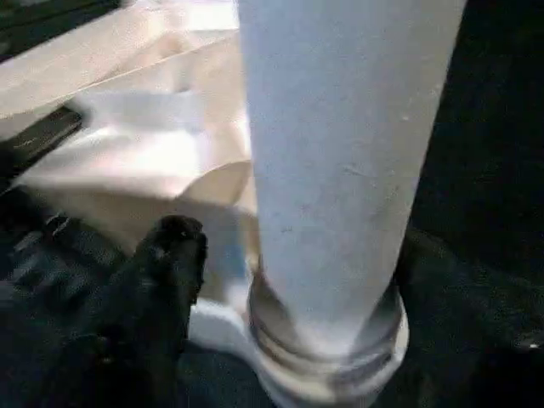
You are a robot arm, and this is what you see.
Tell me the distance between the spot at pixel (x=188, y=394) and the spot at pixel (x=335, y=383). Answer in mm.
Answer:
84
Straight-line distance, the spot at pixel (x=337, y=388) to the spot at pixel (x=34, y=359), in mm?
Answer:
147
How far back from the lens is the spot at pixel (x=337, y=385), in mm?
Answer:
83
